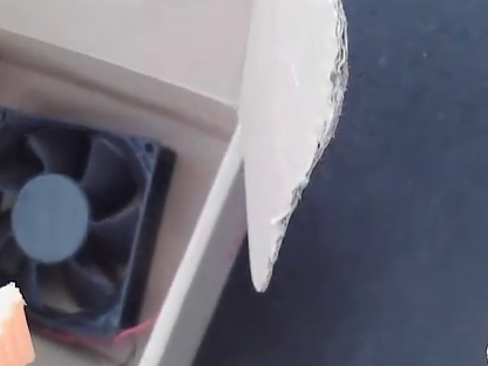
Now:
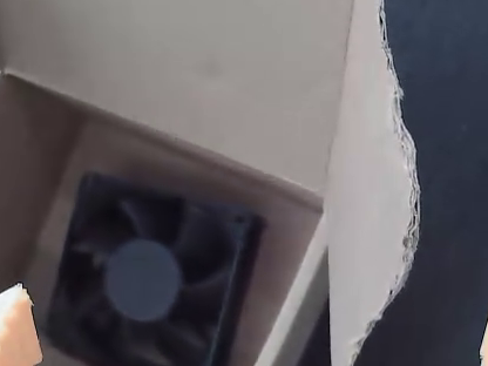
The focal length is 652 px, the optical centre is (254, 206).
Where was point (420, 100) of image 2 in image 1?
hidden
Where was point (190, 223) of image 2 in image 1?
[99, 156]
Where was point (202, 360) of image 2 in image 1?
[113, 303]
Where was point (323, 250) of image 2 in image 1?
[237, 166]
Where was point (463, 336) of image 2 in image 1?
[394, 274]
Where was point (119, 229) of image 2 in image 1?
[26, 166]
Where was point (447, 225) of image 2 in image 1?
[372, 156]
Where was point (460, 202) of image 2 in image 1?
[385, 132]
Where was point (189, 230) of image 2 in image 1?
[97, 163]
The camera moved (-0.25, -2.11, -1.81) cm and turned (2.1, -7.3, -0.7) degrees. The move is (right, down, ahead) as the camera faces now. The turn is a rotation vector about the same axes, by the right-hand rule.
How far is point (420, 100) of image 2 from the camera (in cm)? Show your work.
Match in image 1: hidden, so can't triangulate
Estimated depth ≈ 32.5 cm
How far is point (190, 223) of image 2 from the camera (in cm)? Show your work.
Match in image 1: (99, 156)
Lens distortion: small
Without the rotation = (99, 156) rotated by (-2.1, 7.3, 0.7) degrees = (185, 179)
Parallax in y = 179 - 223 = -44 px
Pixels from centre = 179 - 206 = -27 px
Depth = (focal length · move down - pixels from centre · move ahead) / parallax = (652 · (-2.11) - (-27) · (-1.81)) / (-44) = (-1375.72 - 48.87) / (-44) = -1424.59 / (-44) = 32.4 cm
